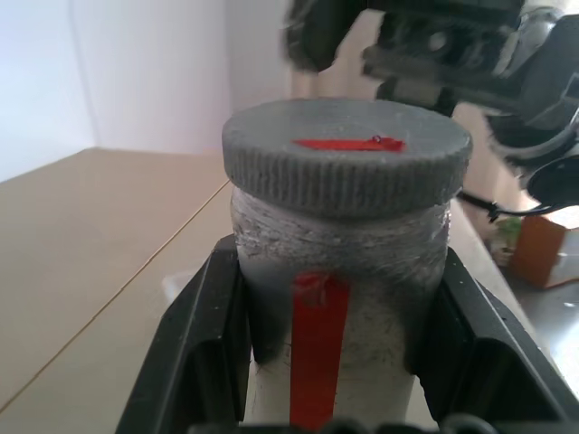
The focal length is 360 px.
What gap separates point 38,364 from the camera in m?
0.251

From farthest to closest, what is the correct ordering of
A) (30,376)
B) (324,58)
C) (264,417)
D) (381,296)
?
(30,376) > (324,58) > (264,417) > (381,296)

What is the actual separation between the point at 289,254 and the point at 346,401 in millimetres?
36

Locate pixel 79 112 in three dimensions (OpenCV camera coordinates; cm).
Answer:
(-48.1, -24.2, 80.7)

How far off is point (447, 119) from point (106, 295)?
0.330 metres

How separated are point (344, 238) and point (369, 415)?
45mm

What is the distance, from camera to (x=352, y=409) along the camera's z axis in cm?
7.4

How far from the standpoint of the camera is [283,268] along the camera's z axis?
0.062 meters

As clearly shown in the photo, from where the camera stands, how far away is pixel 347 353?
6.6 cm

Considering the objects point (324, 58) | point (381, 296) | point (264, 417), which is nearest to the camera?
point (381, 296)

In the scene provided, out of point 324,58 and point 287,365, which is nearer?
point 287,365

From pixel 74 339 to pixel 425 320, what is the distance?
290mm

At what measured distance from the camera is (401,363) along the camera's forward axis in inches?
2.83

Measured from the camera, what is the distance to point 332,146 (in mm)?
57

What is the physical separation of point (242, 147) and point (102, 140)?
94.5 cm

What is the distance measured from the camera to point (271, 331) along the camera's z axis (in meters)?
0.070

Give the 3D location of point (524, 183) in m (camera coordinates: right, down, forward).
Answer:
(0.195, -0.028, 0.292)

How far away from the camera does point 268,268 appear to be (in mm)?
64

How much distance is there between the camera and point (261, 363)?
0.078 meters

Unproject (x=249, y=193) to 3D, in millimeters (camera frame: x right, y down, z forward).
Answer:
(-7, -4, 60)

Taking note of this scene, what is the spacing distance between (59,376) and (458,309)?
10.90 inches

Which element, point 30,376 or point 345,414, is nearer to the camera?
point 345,414
